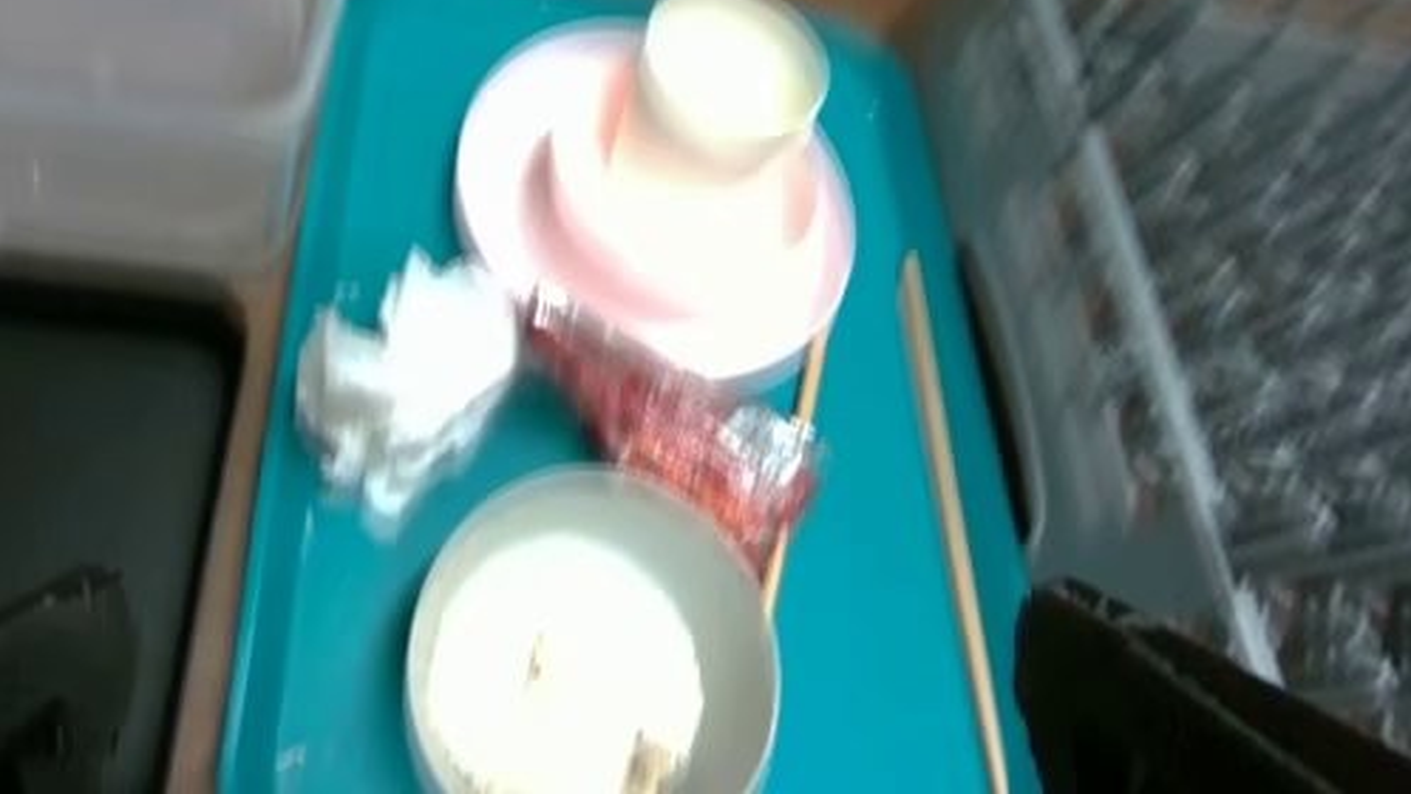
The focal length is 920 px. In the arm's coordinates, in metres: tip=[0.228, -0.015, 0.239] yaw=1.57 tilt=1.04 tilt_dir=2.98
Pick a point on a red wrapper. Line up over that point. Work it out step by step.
Red wrapper: pixel (732, 455)
Where the gripper would land: (373, 782)
Error right in the picture ≈ 0.116 m
Error up in the picture ≈ 0.111 m
Picture right, in the arm's axes = (cos(yaw), sin(yaw)) = (cos(1.57), sin(1.57)) = (0.001, 1.000)
Picture up, in the arm's axes = (-sin(yaw), cos(yaw)) = (-1.000, 0.001)
Move = error right × picture right + error up × picture up = 0.116 × (0.001, 1.000) + 0.111 × (-1.000, 0.001) = (-0.111, 0.116) m
Goal = tip + move = (0.228, -0.015) + (-0.111, 0.116) = (0.117, 0.101) m
Distance to move = √((-0.111)² + 0.116²) = 0.161 m
Lined up before moving (within 0.02 m)? 0.161 ≥ 0.02, so no
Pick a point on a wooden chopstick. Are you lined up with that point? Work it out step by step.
Wooden chopstick: pixel (922, 341)
Where the gripper would land: (373, 782)
Error right in the picture ≈ 0.228 m
Error up in the picture ≈ 0.189 m
Picture right, in the arm's axes = (cos(yaw), sin(yaw)) = (cos(1.57), sin(1.57)) = (0.001, 1.000)
Picture up, in the arm's axes = (-sin(yaw), cos(yaw)) = (-1.000, 0.001)
Move = error right × picture right + error up × picture up = 0.228 × (0.001, 1.000) + 0.189 × (-1.000, 0.001) = (-0.189, 0.228) m
Goal = tip + move = (0.228, -0.015) + (-0.189, 0.228) = (0.039, 0.213) m
Distance to move = √((-0.189)² + 0.228²) = 0.296 m
Lined up (within 0.02 m)? 0.296 ≥ 0.02, so no
